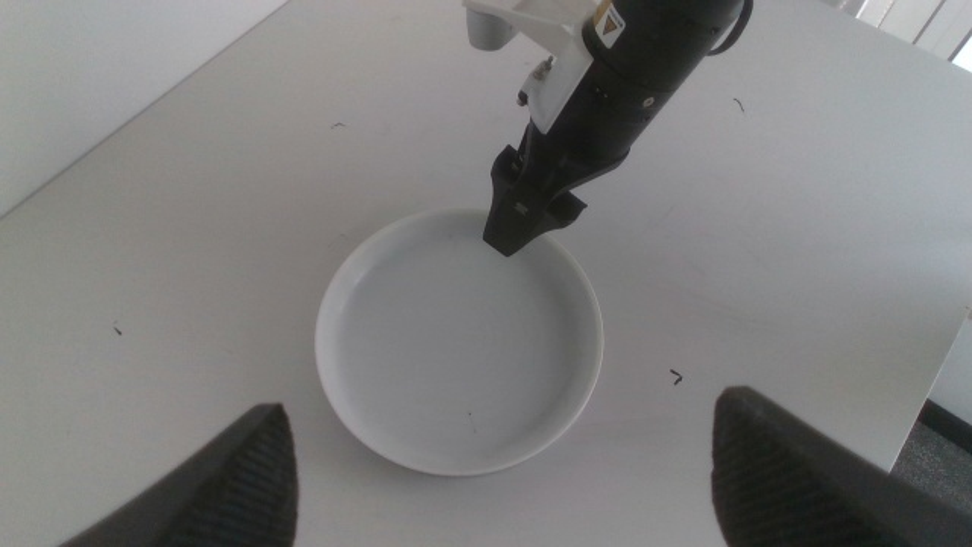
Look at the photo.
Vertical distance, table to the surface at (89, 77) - 3 inches.
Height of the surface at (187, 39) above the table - 2 inches.
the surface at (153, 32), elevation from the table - 3 inches.
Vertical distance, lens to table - 17 inches.
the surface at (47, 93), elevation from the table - 3 inches.
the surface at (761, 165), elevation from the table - 0 inches.
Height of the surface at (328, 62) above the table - 0 inches.
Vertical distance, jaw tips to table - 13 inches.
